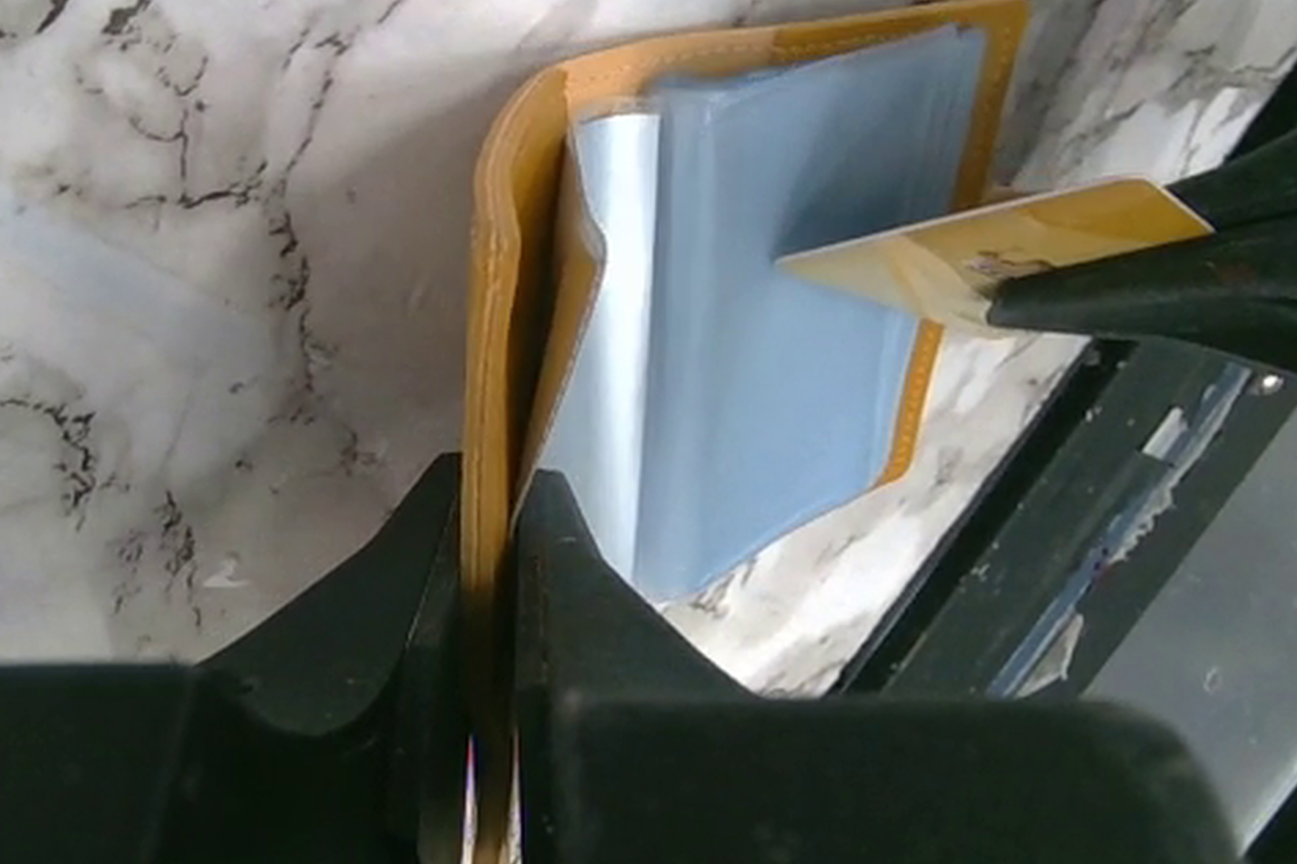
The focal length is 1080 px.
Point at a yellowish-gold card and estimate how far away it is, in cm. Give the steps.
Location: (944, 267)
Edge pixels: (867, 298), (1197, 214)
Size in the image = √((1197 − 867)² + (298 − 214)²) = 341 px
True size ≈ 4.9 cm
Depth = focal length × true size / size in the image = 1080 × 4.9 / 341 = 15.5 cm
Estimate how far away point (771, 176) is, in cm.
16.0
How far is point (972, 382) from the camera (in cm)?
24.5
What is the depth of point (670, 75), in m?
0.15
